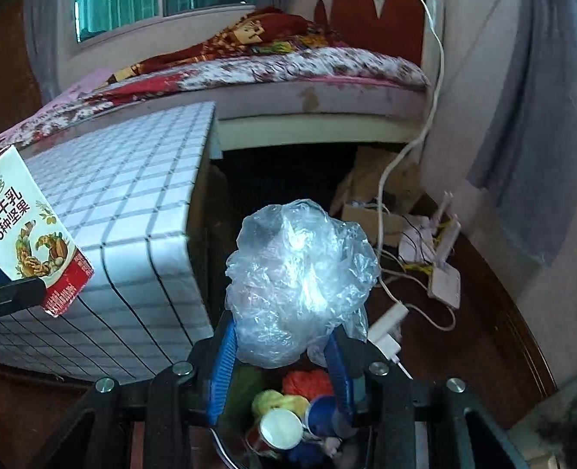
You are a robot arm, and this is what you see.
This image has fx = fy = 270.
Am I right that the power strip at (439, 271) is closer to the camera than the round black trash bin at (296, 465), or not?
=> no
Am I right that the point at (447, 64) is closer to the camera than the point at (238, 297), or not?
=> no
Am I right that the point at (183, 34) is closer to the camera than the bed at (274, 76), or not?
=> no
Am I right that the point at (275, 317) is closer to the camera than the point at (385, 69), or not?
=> yes
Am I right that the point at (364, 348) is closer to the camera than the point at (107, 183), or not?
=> yes
